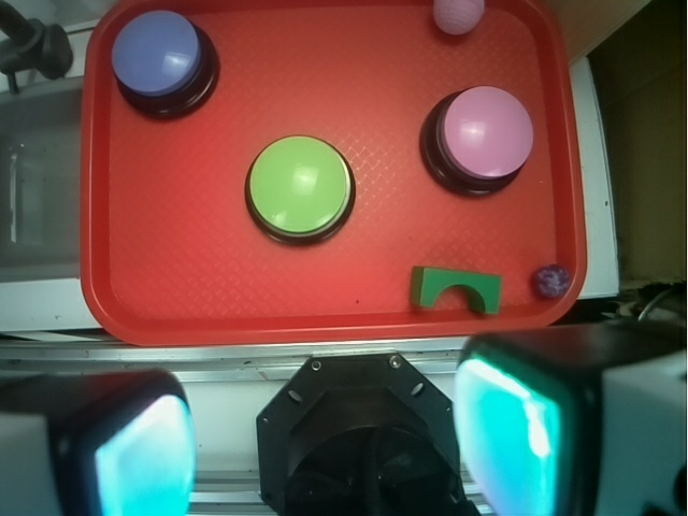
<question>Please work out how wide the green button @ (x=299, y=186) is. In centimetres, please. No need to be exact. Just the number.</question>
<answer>8</answer>
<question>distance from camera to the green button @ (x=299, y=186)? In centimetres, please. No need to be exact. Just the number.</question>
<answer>26</answer>
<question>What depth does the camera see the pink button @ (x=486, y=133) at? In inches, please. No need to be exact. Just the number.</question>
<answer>10</answer>
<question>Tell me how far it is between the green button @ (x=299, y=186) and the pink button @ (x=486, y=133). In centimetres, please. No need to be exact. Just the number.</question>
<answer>15</answer>
